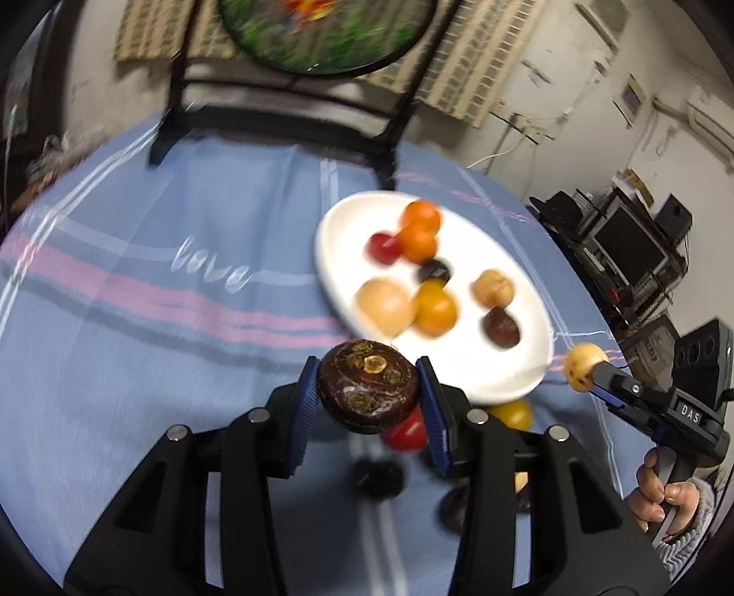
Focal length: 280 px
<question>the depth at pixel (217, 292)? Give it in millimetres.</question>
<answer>185</answer>
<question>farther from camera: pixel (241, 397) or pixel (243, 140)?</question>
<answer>pixel (243, 140)</answer>
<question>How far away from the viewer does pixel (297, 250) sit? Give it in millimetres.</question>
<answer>242</answer>
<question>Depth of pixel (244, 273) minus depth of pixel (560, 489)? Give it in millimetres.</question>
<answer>164</answer>
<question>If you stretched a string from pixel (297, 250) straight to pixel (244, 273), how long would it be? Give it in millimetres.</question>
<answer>54</answer>
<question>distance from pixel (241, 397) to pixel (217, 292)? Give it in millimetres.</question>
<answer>81</answer>
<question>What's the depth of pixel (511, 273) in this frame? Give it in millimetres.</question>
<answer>322</answer>
